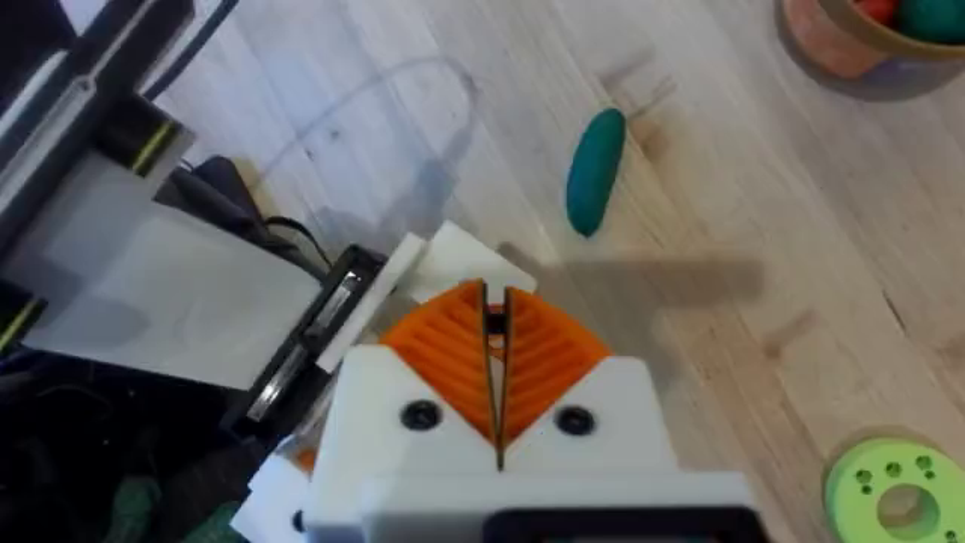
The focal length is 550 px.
What's the end-to-end length of the teal-green vegetable, in mm? No need to be exact. Write numbers in words.
eighty-nine millimetres

How wide is the teal-green vegetable, so I know how far to open the claw, in mm? No need to be exact. Write numbers in words.
thirty-two millimetres

I'm trying to tell which is farther from the camera, the bucket or the flat green disc.
the flat green disc

